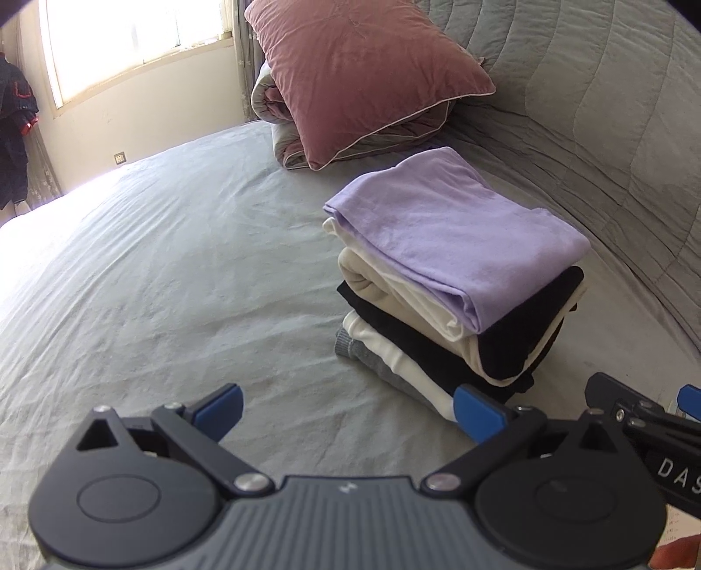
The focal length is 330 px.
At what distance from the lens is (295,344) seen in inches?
15.29

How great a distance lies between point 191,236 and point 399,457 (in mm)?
541

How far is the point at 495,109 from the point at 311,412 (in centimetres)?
76.0

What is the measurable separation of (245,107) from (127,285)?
1.807 meters

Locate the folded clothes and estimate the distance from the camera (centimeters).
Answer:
[455,280], 18.4 centimeters

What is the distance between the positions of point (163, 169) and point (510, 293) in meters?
1.131

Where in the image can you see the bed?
[175, 285]

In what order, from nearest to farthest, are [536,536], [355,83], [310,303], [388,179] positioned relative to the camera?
[536,536] → [388,179] → [310,303] → [355,83]

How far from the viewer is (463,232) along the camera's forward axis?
0.730 feet

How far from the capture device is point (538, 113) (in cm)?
50.0

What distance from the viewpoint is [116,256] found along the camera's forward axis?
0.568 meters

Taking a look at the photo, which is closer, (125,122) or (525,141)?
(525,141)

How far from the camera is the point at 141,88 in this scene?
1.507 m

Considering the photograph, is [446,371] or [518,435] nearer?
[518,435]

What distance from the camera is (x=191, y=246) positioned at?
1.825 ft

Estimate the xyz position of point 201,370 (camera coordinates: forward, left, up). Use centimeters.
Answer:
(36.9, 17.9, -7.5)

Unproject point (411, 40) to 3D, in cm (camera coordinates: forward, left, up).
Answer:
(44.5, -11.6, 49.5)

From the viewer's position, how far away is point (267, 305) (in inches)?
17.10

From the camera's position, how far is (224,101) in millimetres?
1772
